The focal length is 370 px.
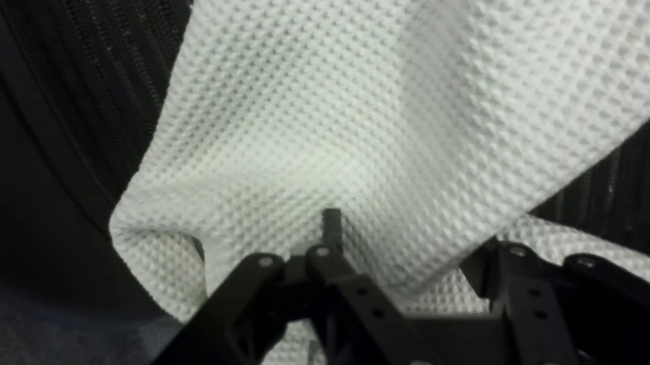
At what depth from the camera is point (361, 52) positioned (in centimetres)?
14.7

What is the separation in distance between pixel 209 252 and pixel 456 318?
0.379 feet

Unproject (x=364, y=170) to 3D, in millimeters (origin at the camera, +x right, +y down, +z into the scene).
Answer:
(16, -6, 160)

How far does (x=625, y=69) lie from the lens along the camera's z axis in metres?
0.115

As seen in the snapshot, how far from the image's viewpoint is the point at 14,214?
174 mm

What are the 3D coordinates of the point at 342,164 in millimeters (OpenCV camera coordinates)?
(7, -8, 161)

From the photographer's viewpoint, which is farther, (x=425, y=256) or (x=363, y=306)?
(x=425, y=256)

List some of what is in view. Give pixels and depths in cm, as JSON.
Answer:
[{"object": "towel", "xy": [315, 116], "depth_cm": 15.8}]

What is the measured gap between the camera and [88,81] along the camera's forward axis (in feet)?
0.566

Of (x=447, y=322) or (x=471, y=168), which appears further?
(x=471, y=168)

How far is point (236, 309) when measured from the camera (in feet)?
0.313

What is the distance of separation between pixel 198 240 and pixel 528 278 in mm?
143

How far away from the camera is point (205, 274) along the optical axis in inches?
7.11

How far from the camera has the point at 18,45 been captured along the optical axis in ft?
0.547

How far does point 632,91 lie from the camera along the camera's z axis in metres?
0.115

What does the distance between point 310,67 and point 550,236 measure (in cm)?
12.1

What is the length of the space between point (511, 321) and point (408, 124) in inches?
3.33

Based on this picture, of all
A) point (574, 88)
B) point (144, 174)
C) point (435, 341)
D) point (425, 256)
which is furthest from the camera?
point (144, 174)
